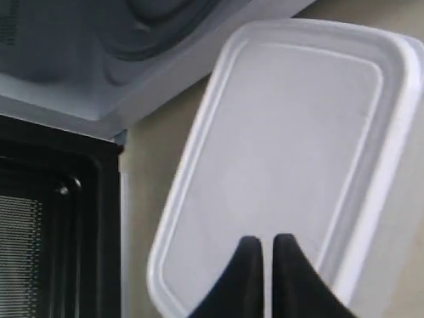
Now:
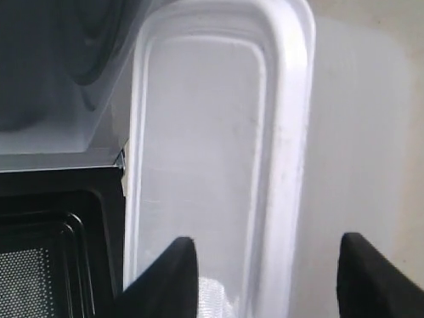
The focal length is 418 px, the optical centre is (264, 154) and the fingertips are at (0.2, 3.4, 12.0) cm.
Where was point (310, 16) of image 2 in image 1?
out of view
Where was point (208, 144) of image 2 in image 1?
[305, 126]
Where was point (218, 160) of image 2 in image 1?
[316, 138]
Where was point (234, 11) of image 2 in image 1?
[357, 38]
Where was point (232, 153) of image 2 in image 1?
[334, 133]
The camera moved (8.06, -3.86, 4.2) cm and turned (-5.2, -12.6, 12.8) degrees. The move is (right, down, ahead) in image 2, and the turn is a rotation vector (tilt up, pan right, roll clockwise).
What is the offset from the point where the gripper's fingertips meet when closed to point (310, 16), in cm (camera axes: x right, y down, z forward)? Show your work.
In image 1: out of view, so can't triangulate
Depth ≈ 11.8 cm
Right of the camera = (x - centre x) × depth / focal length = (310 - 264) × 11.8 / 418 = 1.3 cm
Down from the camera = (y - centre y) × depth / focal length = (16 - 154) × 11.8 / 418 = -3.9 cm
Offset = (right, down, depth) - fingertips = (1.3, -3.9, 11.8) - (0.2, 3.4, 12.0) = (1.1, -7.3, -0.2) cm
If I closed now, would that point be between the fingertips? no
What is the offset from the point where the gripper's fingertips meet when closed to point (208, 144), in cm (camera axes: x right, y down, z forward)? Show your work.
In image 1: (305, 126)
Lens distortion: small
With the camera's turn undone = (305, 126) rotated by (5.2, 12.6, -12.8) degrees = (390, 66)
Disparity in x = 390 - 208 = 182 px
Pixels from centre = 390 - 264 = 126 px
Depth = (focal length × move right - pixels from centre × move ahead) / disparity = (418 × 8.06 - 126 × 4.2) / 182 = (3369.08 - 529.2) / 182 = 2839.88 / 182 = 15.6 cm
Right of the camera = (x - centre x) × depth / focal length = (208 - 264) × 15.6 / 418 = -2.1 cm
Down from the camera = (y - centre y) × depth / focal length = (144 - 154) × 15.6 / 418 = -0.4 cm
Offset = (right, down, depth) - fingertips = (-2.1, -0.4, 15.6) - (0.2, 3.4, 12.0) = (-2.3, -3.8, 3.6) cm
If I closed now, would that point be between the fingertips? no
